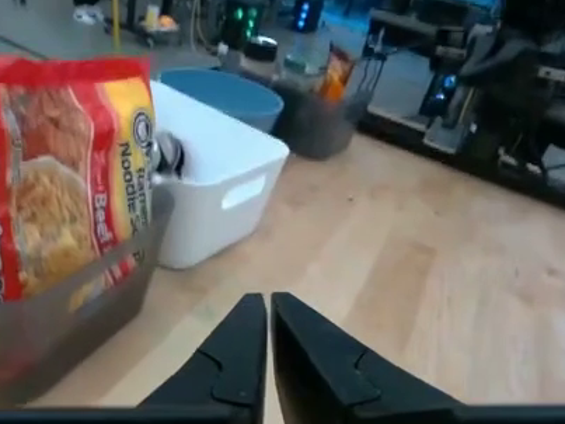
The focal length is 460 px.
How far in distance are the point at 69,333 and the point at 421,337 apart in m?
0.258

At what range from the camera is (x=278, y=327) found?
9.3 cm

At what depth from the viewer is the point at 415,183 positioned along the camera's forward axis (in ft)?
2.085

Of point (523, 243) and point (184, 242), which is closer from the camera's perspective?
point (184, 242)

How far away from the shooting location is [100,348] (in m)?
0.262

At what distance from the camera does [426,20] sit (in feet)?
3.769

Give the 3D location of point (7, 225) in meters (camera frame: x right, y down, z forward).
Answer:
(-0.120, 0.006, 0.185)

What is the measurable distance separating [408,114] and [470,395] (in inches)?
25.25

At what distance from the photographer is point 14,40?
338.4 cm

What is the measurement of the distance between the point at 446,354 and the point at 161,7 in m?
4.658

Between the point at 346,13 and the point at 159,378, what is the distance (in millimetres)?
4871

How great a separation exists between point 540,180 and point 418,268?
14.52 inches

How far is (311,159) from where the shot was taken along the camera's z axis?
2.013 ft

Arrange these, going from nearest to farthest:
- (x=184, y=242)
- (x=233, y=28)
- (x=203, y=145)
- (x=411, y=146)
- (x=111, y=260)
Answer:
(x=111, y=260) < (x=184, y=242) < (x=203, y=145) < (x=411, y=146) < (x=233, y=28)

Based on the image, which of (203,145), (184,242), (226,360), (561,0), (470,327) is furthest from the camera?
(561,0)

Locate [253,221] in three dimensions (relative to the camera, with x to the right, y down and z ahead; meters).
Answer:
(-0.027, 0.008, 0.405)

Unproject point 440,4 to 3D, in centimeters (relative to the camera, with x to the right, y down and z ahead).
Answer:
(36.4, -48.2, 113.0)

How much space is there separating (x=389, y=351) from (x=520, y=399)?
93 millimetres

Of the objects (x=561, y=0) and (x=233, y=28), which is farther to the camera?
(x=233, y=28)

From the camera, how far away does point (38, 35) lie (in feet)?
11.838

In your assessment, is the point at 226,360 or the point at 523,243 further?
the point at 523,243

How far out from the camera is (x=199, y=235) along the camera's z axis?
1.097 feet

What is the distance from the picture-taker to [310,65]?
1.911ft
